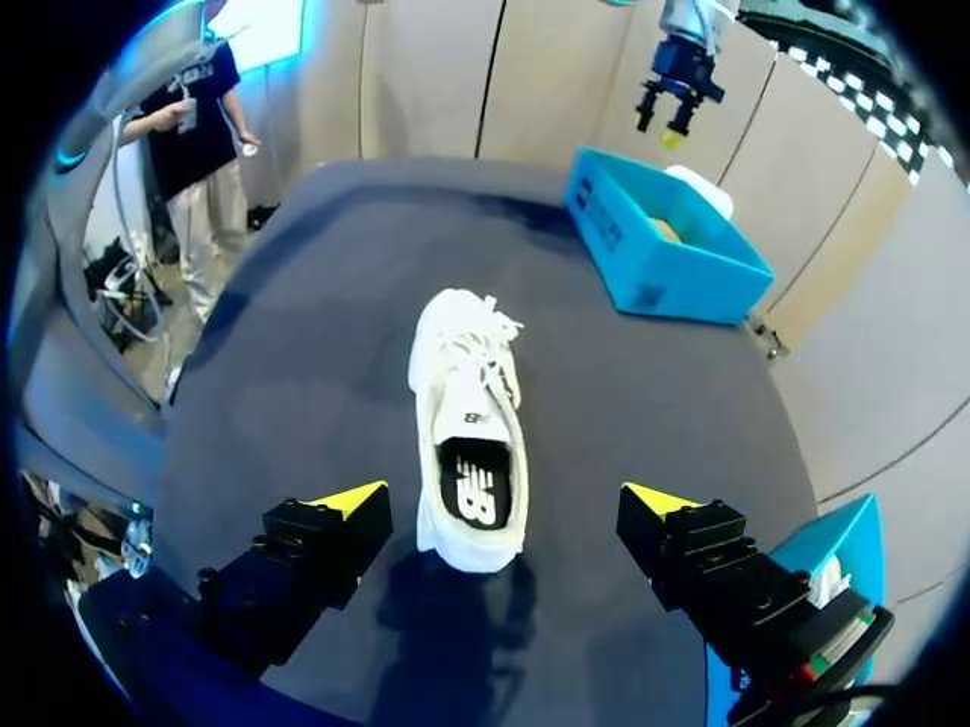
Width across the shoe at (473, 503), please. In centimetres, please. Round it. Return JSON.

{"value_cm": 7}

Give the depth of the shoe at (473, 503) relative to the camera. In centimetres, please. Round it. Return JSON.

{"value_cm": 24}

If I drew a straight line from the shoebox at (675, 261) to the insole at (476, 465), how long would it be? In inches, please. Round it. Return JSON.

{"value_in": 14}

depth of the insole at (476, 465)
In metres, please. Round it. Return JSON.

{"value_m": 0.26}

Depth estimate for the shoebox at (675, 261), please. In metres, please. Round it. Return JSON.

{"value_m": 0.37}

